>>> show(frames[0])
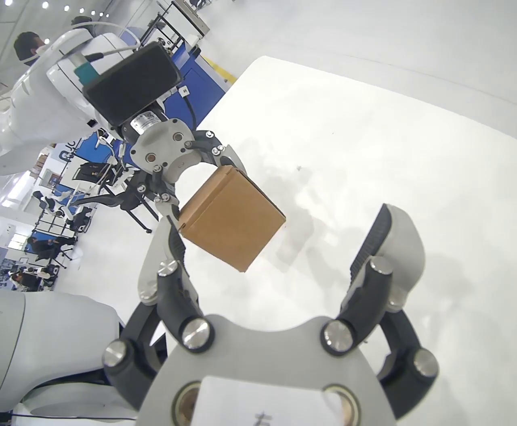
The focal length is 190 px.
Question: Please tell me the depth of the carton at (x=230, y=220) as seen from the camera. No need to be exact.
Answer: about 0.2 m

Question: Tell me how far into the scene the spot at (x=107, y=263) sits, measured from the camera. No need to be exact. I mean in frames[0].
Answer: about 2.6 m

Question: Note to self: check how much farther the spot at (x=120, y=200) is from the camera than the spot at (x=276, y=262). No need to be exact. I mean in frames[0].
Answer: about 1.5 m

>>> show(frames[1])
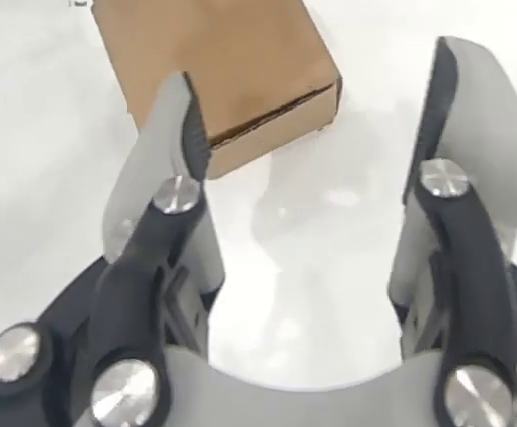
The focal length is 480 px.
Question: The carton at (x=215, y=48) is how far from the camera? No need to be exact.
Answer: about 0.2 m

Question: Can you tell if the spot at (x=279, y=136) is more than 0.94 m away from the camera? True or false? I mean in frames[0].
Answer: false

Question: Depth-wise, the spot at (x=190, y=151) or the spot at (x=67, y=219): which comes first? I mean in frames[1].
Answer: the spot at (x=190, y=151)

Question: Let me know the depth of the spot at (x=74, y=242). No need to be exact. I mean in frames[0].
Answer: about 4.1 m

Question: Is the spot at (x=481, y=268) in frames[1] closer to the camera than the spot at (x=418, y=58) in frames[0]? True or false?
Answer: true

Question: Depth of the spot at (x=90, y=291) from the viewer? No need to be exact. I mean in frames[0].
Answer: about 2.7 m

